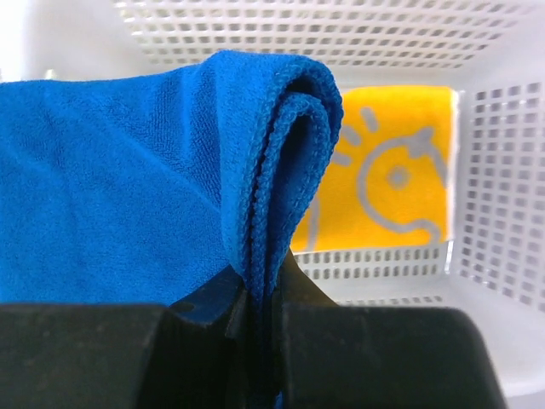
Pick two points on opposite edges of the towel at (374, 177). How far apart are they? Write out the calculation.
Actual span ≈ 13.4 cm
Opposite edges: (374, 87), (374, 247)
Apparent span = 247 - 87 = 160 px
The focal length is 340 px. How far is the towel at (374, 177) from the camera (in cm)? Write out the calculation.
Depth = focal length · actual span / apparent span = 340 · 13.4 / 160 = 28.5 cm
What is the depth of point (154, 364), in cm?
3.2
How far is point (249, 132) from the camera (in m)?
0.089
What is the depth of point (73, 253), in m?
0.164
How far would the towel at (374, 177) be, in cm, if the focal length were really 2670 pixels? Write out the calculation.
Depth = focal length · actual span / apparent span = 2670 · 13.4 / 160 = 223.6 cm
